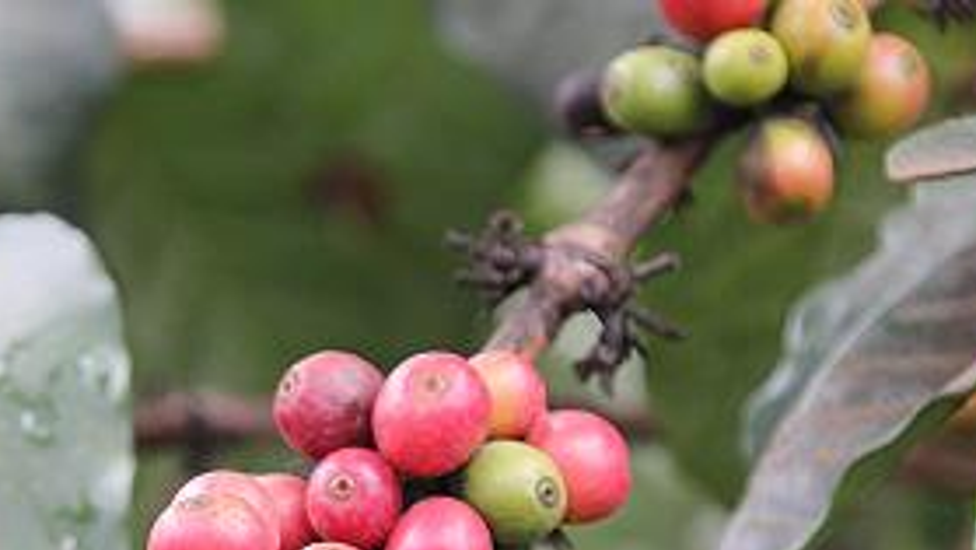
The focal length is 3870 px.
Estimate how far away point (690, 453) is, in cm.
69.0
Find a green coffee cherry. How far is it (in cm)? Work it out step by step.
Location: (515, 492)
Edges: (481, 450), (550, 530)
Span in pixels = √((550 − 481)² + (530 − 450)²) = 106 px
True span ≈ 1.2 cm
Distance = focal length × true span ÷ span in pixels = 3870 × 1.2 ÷ 106 = 43.8 cm
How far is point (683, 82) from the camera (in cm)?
50.9
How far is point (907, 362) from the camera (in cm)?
52.1
